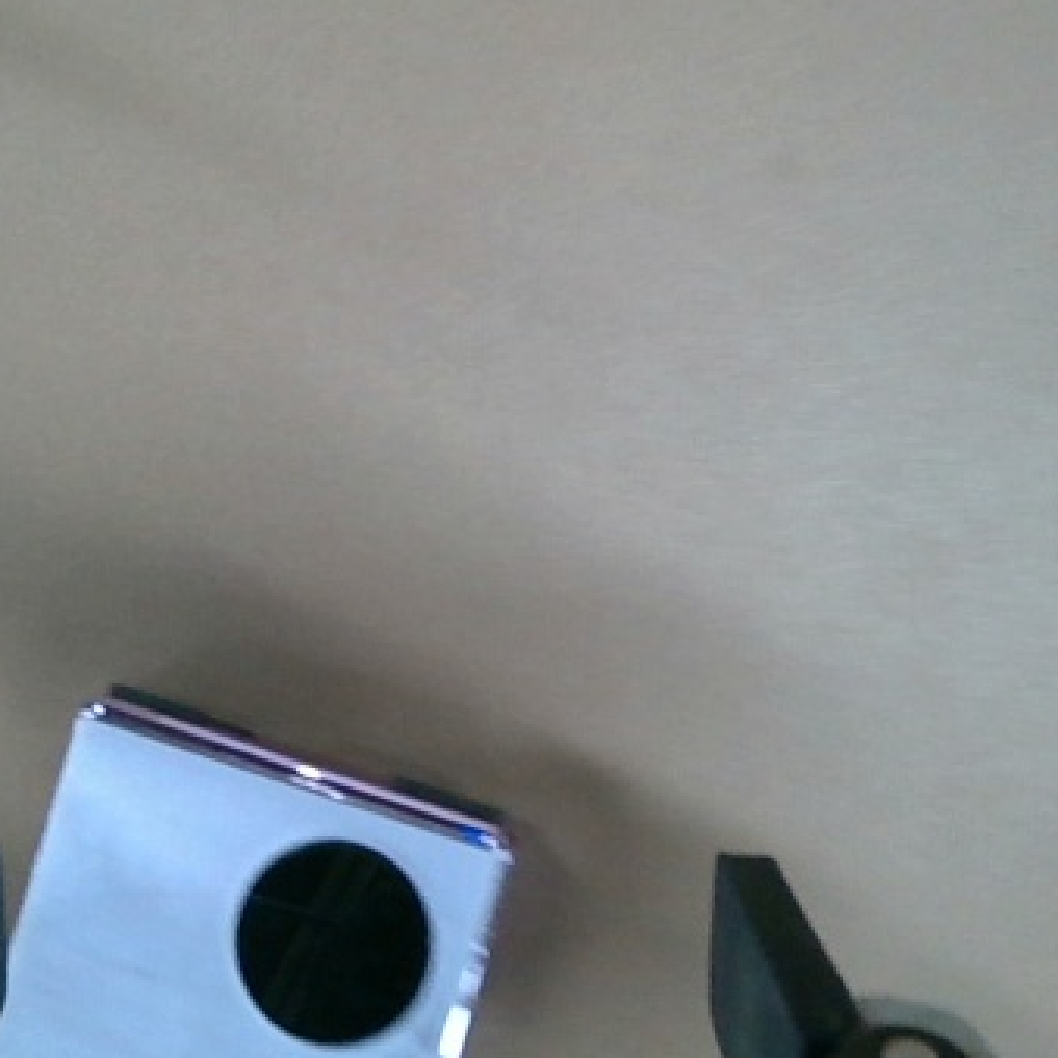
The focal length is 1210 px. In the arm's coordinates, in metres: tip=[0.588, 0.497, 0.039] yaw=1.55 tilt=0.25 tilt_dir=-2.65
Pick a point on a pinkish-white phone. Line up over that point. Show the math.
Pinkish-white phone: pixel (257, 953)
Going straight down, the gripper lands at: (391, 848)
Error right in the picture: about -0.021 m
Error up in the picture: about -0.015 m
Picture right, in the arm's axes = (cos(yaw), sin(yaw)) = (cos(1.55), sin(1.55)) = (0.021, 1.000)
Picture up, in the arm's axes = (-sin(yaw), cos(yaw)) = (-1.000, 0.021)
Move = error right * picture right + error up * picture up = -0.021 * (0.021, 1.000) + (-0.015) * (-1.000, 0.021) = (0.015, -0.021) m
Target = tip + move = (0.588, 0.497) + (0.015, -0.021) = (0.603, 0.476) m
Length of the move = sqrt(0.015^2 + (-0.021)^2) = 0.026 m
Already lined up (within 0.02 m)? 0.026 >= 0.02, so no
